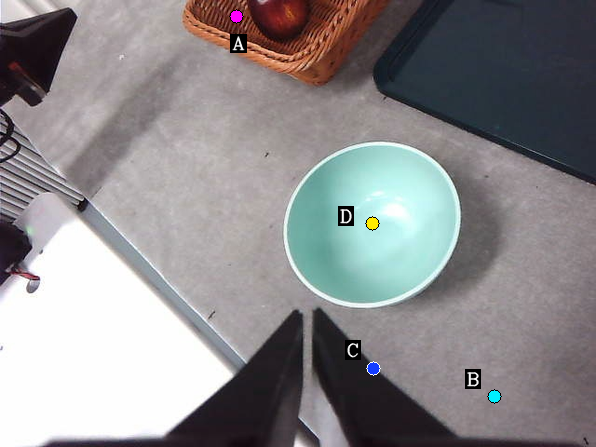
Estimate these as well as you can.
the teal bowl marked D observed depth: 0.335 m
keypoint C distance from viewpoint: 0.087 m
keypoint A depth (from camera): 0.466 m
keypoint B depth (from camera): 0.264 m
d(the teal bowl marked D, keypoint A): 0.295 m
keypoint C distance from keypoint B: 0.220 m
